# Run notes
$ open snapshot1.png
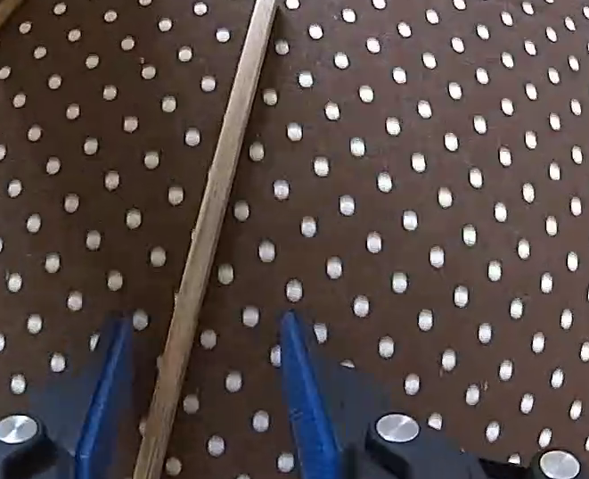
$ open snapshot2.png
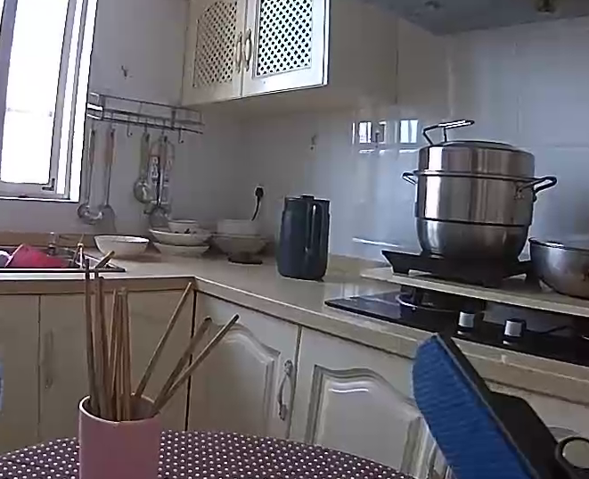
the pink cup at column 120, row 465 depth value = 461 mm
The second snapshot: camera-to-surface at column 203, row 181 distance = 2039 mm
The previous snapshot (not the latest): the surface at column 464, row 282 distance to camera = 135 mm
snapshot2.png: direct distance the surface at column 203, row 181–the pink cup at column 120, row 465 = 1646 mm
